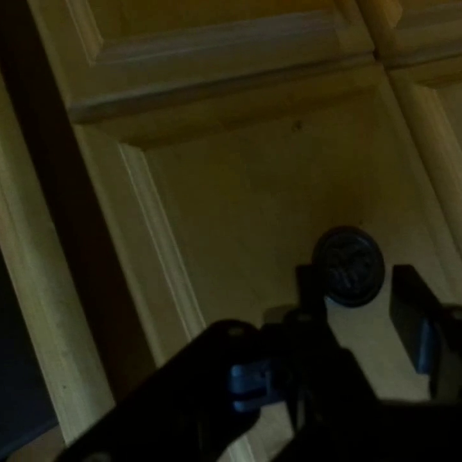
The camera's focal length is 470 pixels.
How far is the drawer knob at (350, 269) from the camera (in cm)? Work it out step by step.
True size: about 3.0 cm
Endpoints: (334, 228), (365, 304)
Apparent size = sqrt((365 - 334)^2 + (304 - 228)^2) = 82 px
Distance from the camera = focal length * true size / apparent size = 470 * 3.0 / 82 = 17.2 cm
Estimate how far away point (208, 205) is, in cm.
18.3
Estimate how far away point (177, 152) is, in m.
0.18
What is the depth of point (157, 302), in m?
0.17
